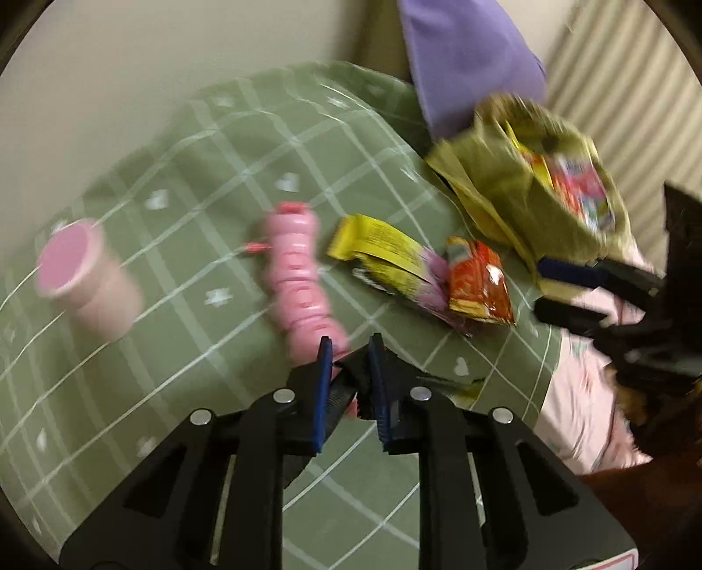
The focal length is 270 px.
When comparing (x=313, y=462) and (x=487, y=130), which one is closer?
(x=313, y=462)

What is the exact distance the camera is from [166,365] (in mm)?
126

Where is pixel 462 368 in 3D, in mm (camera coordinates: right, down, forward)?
(81, 62, 171)

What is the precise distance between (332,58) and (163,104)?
19.4cm

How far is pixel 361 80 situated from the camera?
9.47 inches

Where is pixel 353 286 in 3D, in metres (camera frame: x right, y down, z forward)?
(0.004, 0.004, 0.185)

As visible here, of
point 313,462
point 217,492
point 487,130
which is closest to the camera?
point 217,492

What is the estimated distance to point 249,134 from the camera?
171mm

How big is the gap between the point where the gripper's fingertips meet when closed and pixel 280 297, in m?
0.051

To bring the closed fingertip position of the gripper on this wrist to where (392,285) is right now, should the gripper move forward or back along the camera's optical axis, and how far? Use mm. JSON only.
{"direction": "forward", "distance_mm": 54}

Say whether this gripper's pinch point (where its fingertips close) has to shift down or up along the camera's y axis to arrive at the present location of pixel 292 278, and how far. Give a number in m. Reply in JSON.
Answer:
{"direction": "up", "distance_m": 0.036}

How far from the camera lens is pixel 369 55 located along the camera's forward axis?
9.51 inches

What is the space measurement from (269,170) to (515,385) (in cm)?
25.3

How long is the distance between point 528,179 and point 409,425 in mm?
207

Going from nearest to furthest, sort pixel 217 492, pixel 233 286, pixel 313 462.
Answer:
pixel 217 492
pixel 313 462
pixel 233 286

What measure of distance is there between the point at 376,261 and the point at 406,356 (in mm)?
67

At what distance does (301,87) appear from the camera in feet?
0.656

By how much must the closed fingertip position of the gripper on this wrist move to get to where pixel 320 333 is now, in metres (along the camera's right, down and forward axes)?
(-0.015, -0.007, 0.009)

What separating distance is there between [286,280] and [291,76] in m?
0.199

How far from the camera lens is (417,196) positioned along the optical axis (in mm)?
215

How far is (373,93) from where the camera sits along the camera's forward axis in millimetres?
253

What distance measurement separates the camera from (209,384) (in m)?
0.129

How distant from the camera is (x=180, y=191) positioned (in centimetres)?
16.6

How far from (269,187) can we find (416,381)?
0.543 feet

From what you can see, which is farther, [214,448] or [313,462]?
[313,462]

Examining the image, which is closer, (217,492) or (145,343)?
(217,492)

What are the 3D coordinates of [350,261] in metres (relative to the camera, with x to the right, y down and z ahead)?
(0.002, -0.014, 0.195)
